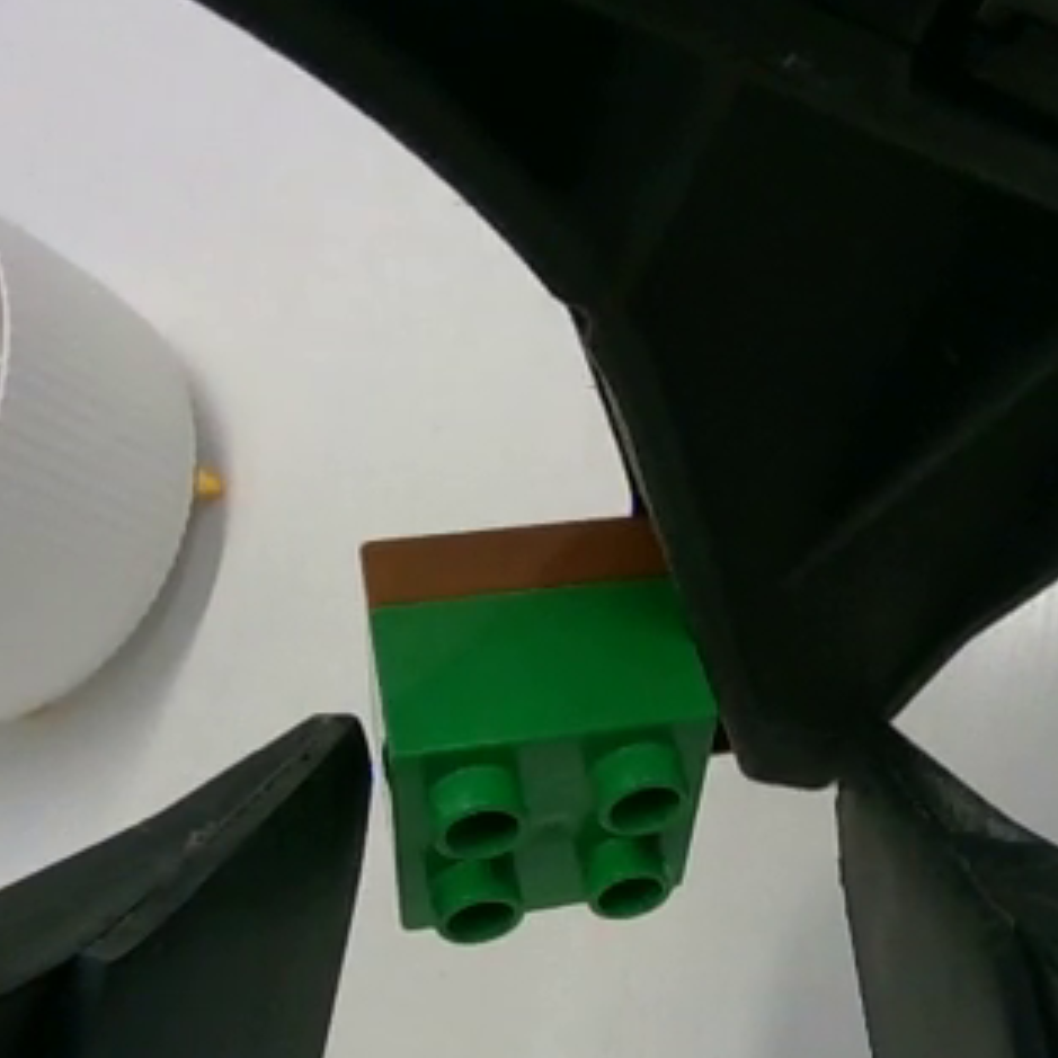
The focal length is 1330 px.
Edge to edge, the green lego spans 1.2 inches.
The distance between the lens and the green lego is 5.0 inches.
